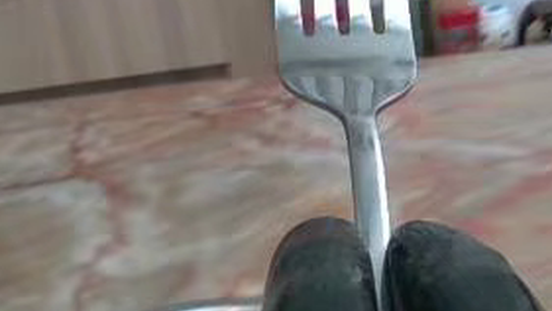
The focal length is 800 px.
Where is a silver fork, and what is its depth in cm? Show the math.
Pixel: (348, 73)
Opposite edges: (282, 73), (415, 62)
Size in the image = sqrt((415 - 282)^2 + (73 - 62)^2) = 133 px
Physical size: about 2.1 cm
Distance from the camera = focal length * physical size / size in the image = 800 * 2.1 / 133 = 12.6 cm
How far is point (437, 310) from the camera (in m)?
0.073
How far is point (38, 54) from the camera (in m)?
1.117
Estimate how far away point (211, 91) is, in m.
0.876
